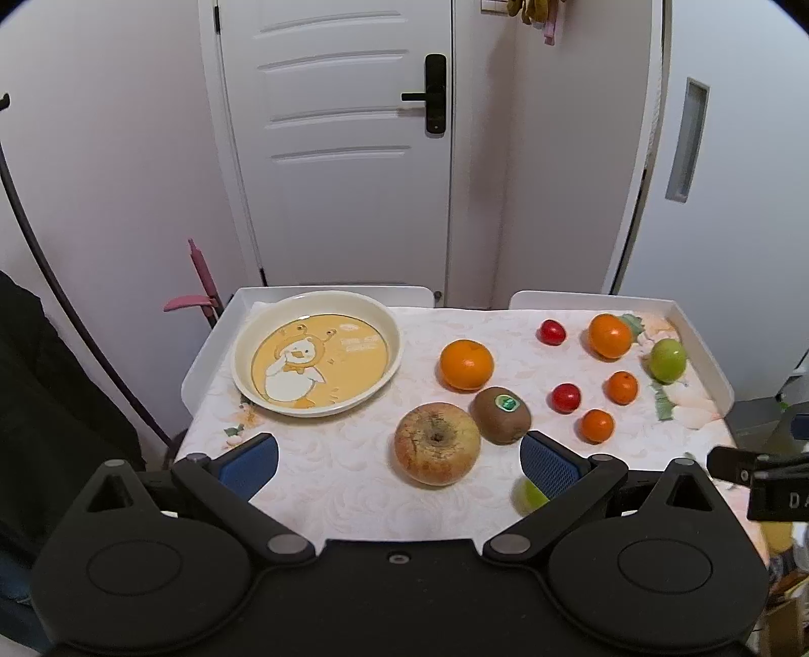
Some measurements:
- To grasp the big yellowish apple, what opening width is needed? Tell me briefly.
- Best guess: 7.0 cm.
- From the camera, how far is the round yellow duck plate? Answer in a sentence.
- The camera is 41.6 cm from the round yellow duck plate.
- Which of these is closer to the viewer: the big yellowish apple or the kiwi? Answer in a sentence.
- The big yellowish apple is in front.
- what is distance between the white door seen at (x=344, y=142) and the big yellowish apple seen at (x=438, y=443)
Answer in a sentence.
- That's roughly 113.3 cm.
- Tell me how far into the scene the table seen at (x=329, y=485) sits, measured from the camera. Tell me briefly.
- 31.9 cm or so.
